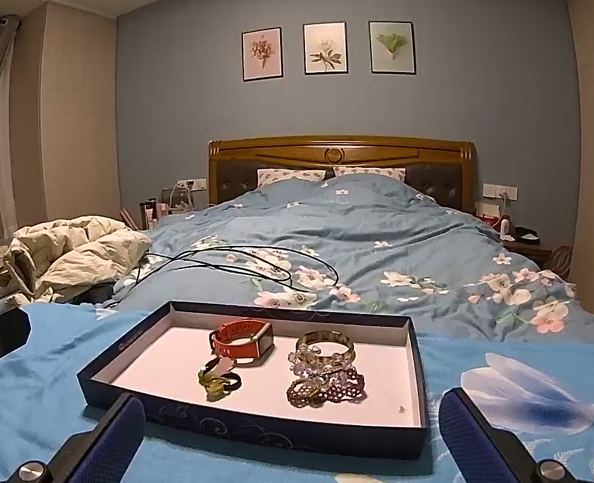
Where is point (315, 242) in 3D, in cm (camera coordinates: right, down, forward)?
(5.9, 0.2, 116.7)

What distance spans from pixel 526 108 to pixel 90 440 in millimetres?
2704

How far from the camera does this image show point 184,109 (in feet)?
8.55

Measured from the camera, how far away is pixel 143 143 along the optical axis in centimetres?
275.7

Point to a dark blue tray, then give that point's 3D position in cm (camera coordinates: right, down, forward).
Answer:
[265,433], at (-2.3, 13.7, 23.3)

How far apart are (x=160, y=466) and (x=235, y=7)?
2.91m

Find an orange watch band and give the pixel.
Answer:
(242,342)

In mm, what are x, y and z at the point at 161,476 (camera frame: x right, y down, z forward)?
(-96, 161, 201)

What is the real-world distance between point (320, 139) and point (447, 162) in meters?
0.85

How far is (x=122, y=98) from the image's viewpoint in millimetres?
2711

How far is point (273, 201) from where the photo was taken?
2073 mm

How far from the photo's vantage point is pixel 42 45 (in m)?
1.85

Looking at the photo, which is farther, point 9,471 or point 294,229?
point 294,229

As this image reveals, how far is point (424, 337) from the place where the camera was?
1.268ft

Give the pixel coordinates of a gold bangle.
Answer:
[325,344]

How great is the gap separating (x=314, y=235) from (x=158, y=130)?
208.0 centimetres

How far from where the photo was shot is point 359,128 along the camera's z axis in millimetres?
2342

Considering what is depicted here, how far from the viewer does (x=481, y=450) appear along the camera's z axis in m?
0.07

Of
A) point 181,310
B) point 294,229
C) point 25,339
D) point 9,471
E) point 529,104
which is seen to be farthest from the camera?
point 529,104

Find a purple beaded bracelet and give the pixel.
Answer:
[327,386]
